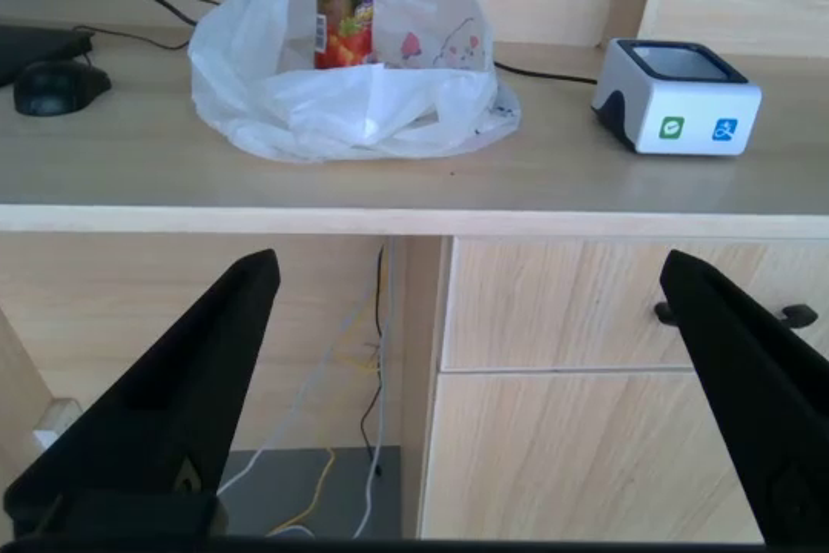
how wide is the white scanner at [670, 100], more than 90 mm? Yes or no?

Yes

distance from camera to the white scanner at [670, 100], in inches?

Approximately 15.0 in

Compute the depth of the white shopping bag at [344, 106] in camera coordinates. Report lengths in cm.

Approximately 27.7 cm

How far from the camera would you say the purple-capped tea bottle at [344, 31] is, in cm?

Approximately 45.8 cm

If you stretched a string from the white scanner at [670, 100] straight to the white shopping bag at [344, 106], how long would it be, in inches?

Approximately 9.9 in

